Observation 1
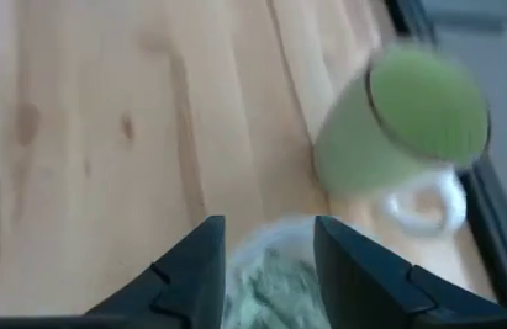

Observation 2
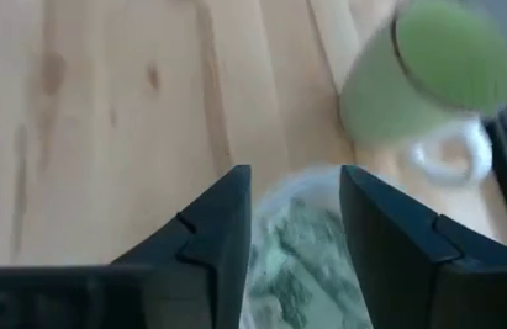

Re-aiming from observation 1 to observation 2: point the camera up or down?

down

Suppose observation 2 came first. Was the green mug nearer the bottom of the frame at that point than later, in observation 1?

no

